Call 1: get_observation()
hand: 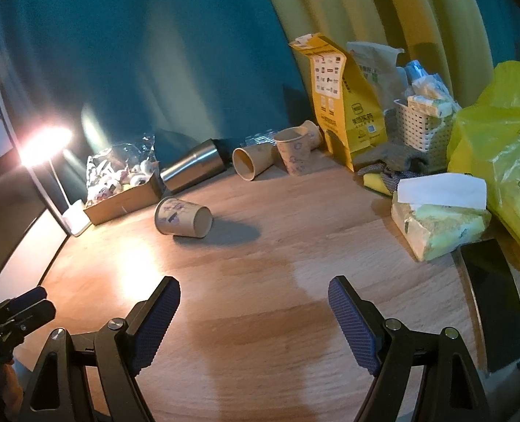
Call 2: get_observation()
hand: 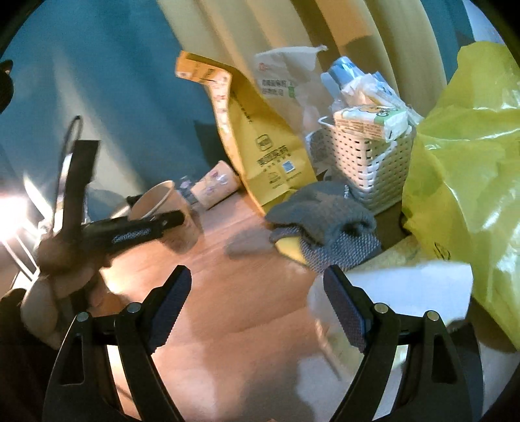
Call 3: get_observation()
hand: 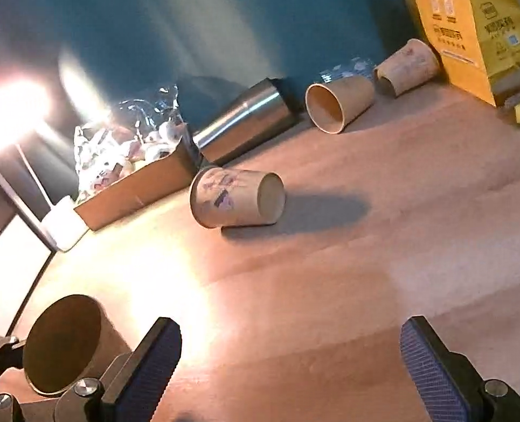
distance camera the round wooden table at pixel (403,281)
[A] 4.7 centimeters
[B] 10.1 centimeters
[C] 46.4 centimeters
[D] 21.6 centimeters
[D]
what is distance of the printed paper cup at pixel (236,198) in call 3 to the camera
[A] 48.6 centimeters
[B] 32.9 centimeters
[B]
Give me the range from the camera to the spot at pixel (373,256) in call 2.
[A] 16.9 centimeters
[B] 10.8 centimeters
[A]
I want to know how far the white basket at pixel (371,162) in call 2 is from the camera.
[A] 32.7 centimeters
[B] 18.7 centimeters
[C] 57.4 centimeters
[B]
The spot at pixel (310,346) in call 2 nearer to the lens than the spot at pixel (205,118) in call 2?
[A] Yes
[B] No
[A]
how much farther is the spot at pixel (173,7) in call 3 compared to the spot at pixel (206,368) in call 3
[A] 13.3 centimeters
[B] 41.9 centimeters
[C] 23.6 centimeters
[C]
